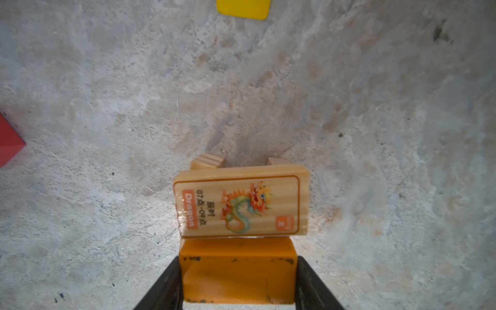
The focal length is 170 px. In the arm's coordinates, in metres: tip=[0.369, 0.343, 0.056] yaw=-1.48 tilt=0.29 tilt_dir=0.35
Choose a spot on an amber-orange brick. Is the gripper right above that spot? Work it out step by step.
Amber-orange brick: pixel (237, 270)
Where the gripper would land: (236, 266)
Error right in the image ≈ 0.001 m
Error up in the image ≈ 0.007 m, ignoring height (the point only appears below the landing spot because of the viewpoint)
Image right, in the arm's axes = (cos(yaw), sin(yaw)) = (cos(-1.48), sin(-1.48)) = (0.091, -0.996)
Image up, in the arm's axes = (-sin(yaw), cos(yaw)) = (0.996, 0.091)
Move = error right · image right + error up · image up = 0.001 · (0.091, -0.996) + 0.007 · (0.996, 0.091) = (0.007, 0.000) m
New position = tip + move = (0.369, 0.343) + (0.007, 0.000) = (0.376, 0.343) m
Length of the move = √(0.007² + 0.000²) = 0.007 m
Lined up (within 0.02 m)? 0.007 < 0.02, so yes
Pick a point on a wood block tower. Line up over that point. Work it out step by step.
Wood block tower: pixel (241, 203)
Where the gripper would land: (236, 266)
Error right in the image ≈ 0.003 m
Error up in the image ≈ 0.037 m
Image right, in the arm's axes = (cos(yaw), sin(yaw)) = (cos(-1.48), sin(-1.48)) = (0.091, -0.996)
Image up, in the arm's axes = (-sin(yaw), cos(yaw)) = (0.996, 0.091)
Move = error right · image right + error up · image up = 0.003 · (0.091, -0.996) + 0.037 · (0.996, 0.091) = (0.037, 0.000) m
New position = tip + move = (0.369, 0.343) + (0.037, 0.000) = (0.406, 0.343) m
Length of the move = √(0.037² + 0.000²) = 0.037 m
Lined up before moving (within 0.02 m)? 0.037 ≥ 0.02, so no
